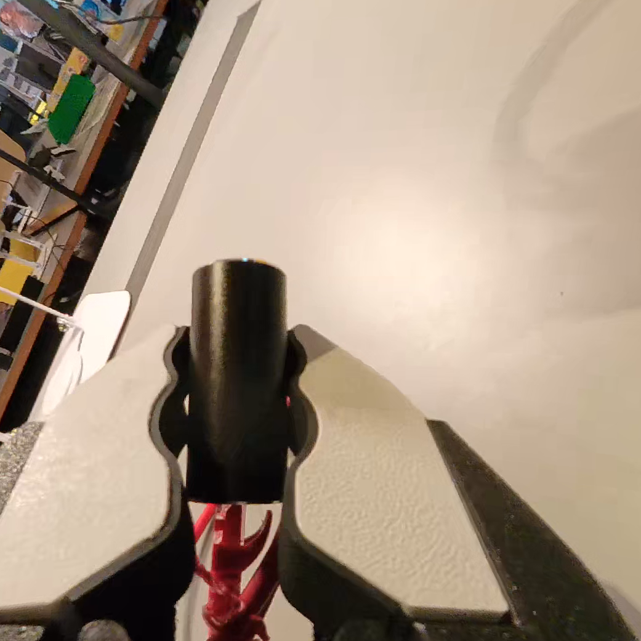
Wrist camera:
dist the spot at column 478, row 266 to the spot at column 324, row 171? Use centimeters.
14.1
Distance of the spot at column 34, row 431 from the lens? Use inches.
3.2
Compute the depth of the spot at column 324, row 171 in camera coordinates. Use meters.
0.319
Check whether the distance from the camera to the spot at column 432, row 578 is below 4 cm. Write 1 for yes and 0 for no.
0
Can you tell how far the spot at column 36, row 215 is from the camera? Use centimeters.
190.3
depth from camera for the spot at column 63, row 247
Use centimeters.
153.0
